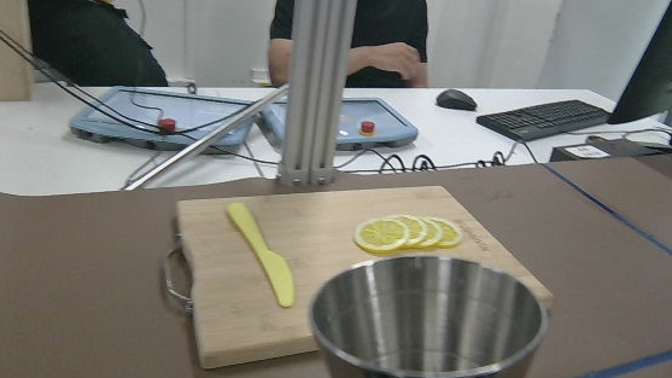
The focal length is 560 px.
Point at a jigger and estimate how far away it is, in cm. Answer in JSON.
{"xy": [430, 339], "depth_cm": 14.7}
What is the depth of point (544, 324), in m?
0.118
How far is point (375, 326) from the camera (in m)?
0.146
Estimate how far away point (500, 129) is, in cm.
131.7
